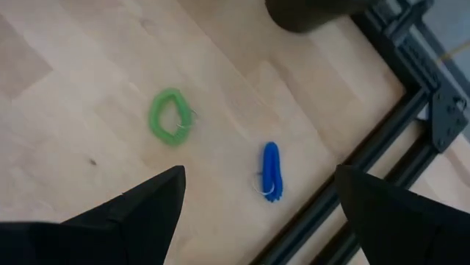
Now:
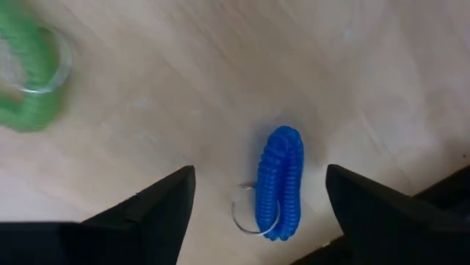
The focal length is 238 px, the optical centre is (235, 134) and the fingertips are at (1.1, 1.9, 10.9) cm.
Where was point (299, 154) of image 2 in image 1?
[277, 153]
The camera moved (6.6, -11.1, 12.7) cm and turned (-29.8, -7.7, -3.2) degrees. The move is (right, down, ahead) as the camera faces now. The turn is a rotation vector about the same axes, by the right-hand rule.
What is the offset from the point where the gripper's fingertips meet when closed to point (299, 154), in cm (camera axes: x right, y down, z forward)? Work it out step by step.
In image 1: (277, 153)
Lens distortion: small
With the camera's turn undone = (277, 153) rotated by (29.8, 7.7, 3.2) degrees = (320, 24)
Shift in y = 24 - 154 = -130 px
Pixels from centre = 24 - 134 = -110 px
Depth = (focal length * move down - pixels from centre * move ahead) / shift = (238 * (-11.1) - (-110) * 12.7) / (-130) = (-2641.8 - (-1397)) / (-130) = -1244.8 / (-130) = 9.6 cm
Right of the camera = (x - centre x) * depth / focal length = (299 - 235) * 9.6 / 238 = 2.6 cm
Down from the camera = (y - centre y) * depth / focal length = (154 - 134) * 9.6 / 238 = 0.8 cm
From the fingertips = (right, down, depth) - fingertips = (2.6, 0.8, 9.6) - (1.1, 1.9, 10.9) = (1.5, -1.1, -1.3) cm
Between the fingers? maybe
